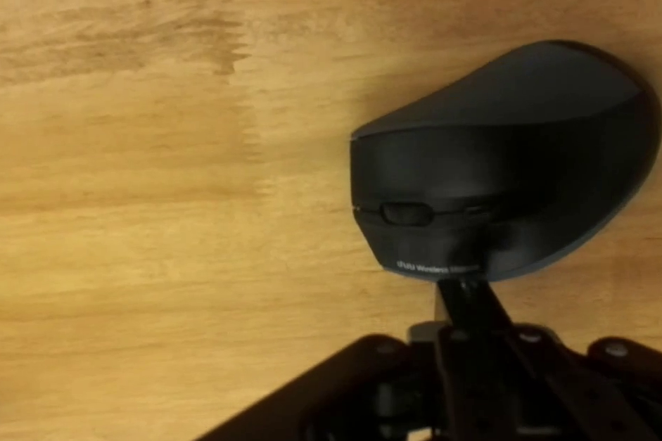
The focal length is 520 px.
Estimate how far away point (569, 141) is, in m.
0.146
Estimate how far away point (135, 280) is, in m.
0.217
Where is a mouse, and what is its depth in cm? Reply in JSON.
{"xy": [500, 167], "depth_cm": 14.6}
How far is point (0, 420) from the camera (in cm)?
25.8
